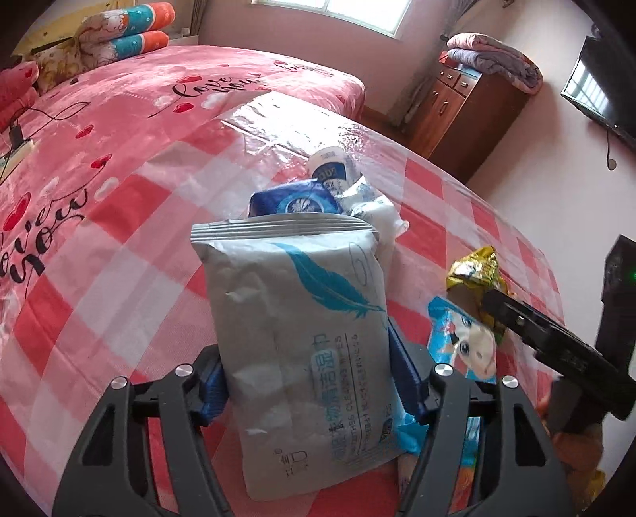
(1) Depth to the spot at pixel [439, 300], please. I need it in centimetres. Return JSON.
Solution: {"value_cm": 15.7}
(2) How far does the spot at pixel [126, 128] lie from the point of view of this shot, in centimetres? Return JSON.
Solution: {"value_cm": 34.2}
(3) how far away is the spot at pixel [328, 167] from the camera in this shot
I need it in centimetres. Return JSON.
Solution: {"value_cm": 17.4}
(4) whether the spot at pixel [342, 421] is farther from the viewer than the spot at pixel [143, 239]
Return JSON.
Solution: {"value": false}
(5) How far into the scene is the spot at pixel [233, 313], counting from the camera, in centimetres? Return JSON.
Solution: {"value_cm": 8.5}
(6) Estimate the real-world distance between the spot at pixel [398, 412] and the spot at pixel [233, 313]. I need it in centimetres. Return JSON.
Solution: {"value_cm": 8.8}
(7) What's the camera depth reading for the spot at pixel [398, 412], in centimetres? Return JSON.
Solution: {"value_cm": 9.5}
